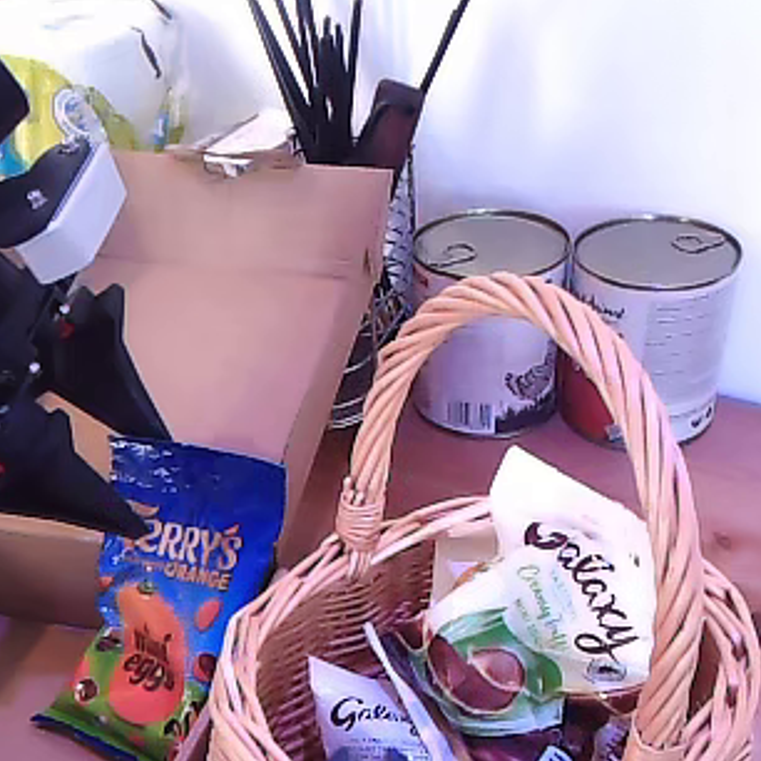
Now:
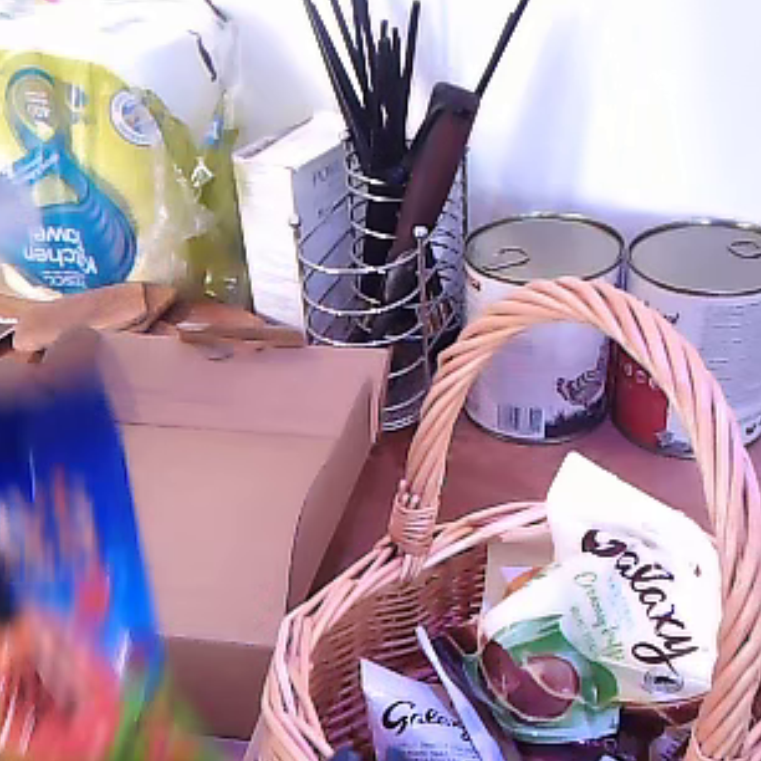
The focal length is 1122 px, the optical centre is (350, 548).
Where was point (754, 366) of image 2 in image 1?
[699, 360]
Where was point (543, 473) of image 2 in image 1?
[488, 468]
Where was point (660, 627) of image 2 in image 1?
[601, 618]
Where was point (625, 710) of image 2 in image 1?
[569, 700]
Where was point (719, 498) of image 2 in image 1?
[651, 490]
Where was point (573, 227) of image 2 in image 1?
[519, 224]
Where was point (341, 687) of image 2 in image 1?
[292, 685]
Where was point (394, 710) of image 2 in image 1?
[342, 706]
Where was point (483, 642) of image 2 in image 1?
[429, 637]
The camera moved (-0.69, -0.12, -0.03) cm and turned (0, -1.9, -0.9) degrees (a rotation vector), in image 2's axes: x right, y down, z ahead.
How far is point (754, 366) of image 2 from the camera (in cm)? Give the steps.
Same point in image 1: (699, 360)
Lens distortion: small
Without the rotation = (699, 360) rotated by (0, 1.9, 0.9) degrees = (743, 364)
Shift in x = 743 − 754 = -11 px
Pixels from centre = 743 − 350 = 393 px
Depth = (focal length × move right − pixels from centre × move ahead) / shift = (1122 × (-0.69) − 393 × (-0.03)) / (-11) = (-774.18 − (-11.79)) / (-11) = -762.39 / (-11) = 69.3 cm
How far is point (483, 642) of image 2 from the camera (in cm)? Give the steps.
Same point in image 1: (429, 637)
Lens distortion: small
Without the rotation = (429, 637) rotated by (0, 1.9, 0.9) degrees = (465, 639)
Shift in x = 465 − 483 = -18 px
Pixels from centre = 465 − 350 = 115 px
Depth = (focal length × move right − pixels from centre × move ahead) / shift = (1122 × (-0.69) − 115 × (-0.03)) / (-18) = (-774.18 − (-3.45)) / (-18) = -770.73 / (-18) = 42.8 cm
